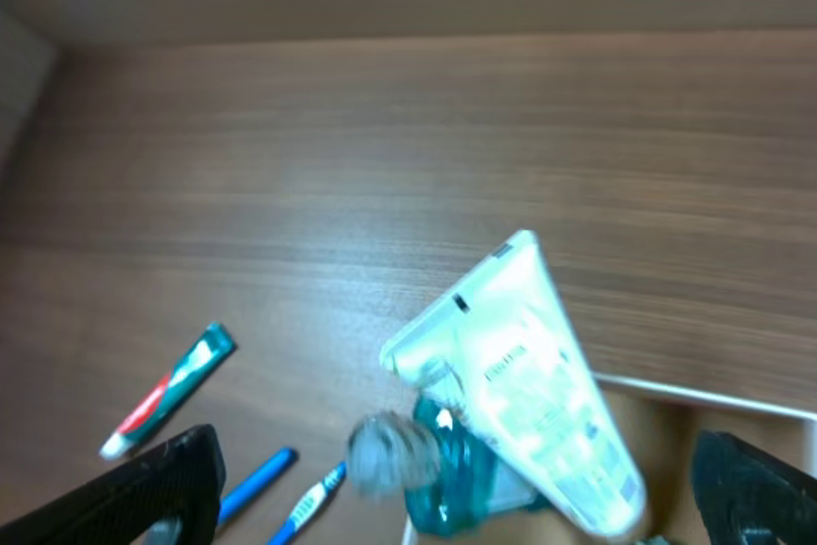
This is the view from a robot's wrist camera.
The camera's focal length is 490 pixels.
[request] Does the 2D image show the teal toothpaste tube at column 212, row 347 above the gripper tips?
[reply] yes
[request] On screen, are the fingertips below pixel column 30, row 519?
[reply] no
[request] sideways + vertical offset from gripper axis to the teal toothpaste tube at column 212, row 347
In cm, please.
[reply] 23.1 cm to the left; 17.2 cm down
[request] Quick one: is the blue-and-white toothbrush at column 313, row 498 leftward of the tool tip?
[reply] yes
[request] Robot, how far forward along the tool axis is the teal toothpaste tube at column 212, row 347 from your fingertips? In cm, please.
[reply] 29.5 cm
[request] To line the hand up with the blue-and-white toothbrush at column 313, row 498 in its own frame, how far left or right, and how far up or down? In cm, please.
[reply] 11.8 cm to the left; 23.8 cm down
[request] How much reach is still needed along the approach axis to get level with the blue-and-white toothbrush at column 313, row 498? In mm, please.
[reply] 192 mm
